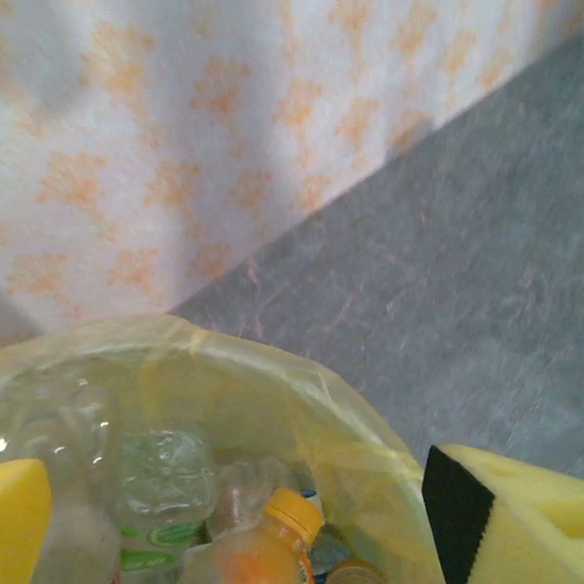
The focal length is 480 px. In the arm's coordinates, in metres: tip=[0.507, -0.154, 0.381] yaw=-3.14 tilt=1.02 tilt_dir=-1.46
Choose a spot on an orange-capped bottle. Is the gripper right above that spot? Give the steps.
Orange-capped bottle: pixel (273, 538)
Going straight down, the gripper lands at: (302, 543)
Offset right in the picture: about -0.015 m
Offset up in the picture: about 0.003 m
Picture right, in the arm's axes = (cos(yaw), sin(yaw)) = (cos(-3.14), sin(-3.14)) = (-1.000, -0.002)
Picture up, in the arm's axes = (-sin(yaw), cos(yaw)) = (0.002, -1.000)
Move = offset right * picture right + offset up * picture up = -0.015 * (-1.000, -0.002) + 0.003 * (0.002, -1.000) = (0.015, -0.003) m
Goal = tip + move = (0.507, -0.154) + (0.015, -0.003) = (0.522, -0.157) m
Distance to move = sqrt(0.015^2 + (-0.003)^2) = 0.015 m
Lined up (within 0.02 m)? 0.015 < 0.02, so yes
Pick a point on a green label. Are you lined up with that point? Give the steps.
Green label: pixel (173, 534)
Going straight down, the gripper lands at: (302, 543)
Offset right in the picture: about -0.076 m
Offset up in the picture: about 0.008 m
Picture right, in the arm's axes = (cos(yaw), sin(yaw)) = (cos(-3.14), sin(-3.14)) = (-1.000, -0.002)
Picture up, in the arm's axes = (-sin(yaw), cos(yaw)) = (0.002, -1.000)
Move = offset right * picture right + offset up * picture up = -0.076 * (-1.000, -0.002) + 0.008 * (0.002, -1.000) = (0.076, -0.008) m
Goal = tip + move = (0.507, -0.154) + (0.076, -0.008) = (0.583, -0.162) m
Distance to move = sqrt(0.076^2 + (-0.008)^2) = 0.076 m
Lined up (within 0.02 m)? 0.076 >= 0.02, so no
